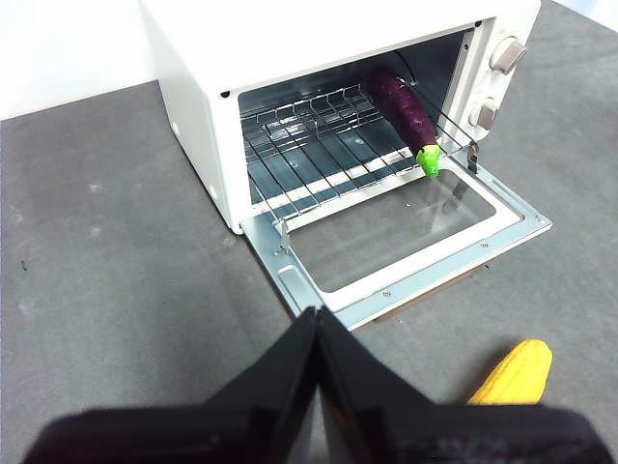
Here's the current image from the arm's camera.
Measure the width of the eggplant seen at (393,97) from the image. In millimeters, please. 35 mm.
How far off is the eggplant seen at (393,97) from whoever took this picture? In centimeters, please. 48.1 cm.
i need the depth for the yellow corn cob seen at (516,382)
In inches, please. 14.1 in.
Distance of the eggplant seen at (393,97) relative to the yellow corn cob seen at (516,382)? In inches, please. 12.1 in.
